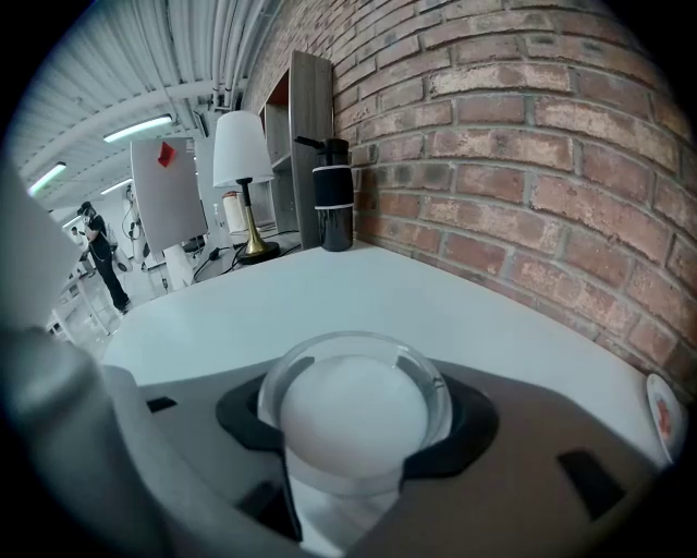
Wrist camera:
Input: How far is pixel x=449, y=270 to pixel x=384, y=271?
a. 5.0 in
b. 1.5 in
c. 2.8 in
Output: a
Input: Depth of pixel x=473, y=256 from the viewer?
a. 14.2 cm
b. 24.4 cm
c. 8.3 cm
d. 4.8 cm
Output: b
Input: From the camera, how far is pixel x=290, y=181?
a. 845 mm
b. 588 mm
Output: b
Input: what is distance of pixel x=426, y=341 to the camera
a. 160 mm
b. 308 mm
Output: a
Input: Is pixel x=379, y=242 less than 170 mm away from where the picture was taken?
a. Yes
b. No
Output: b
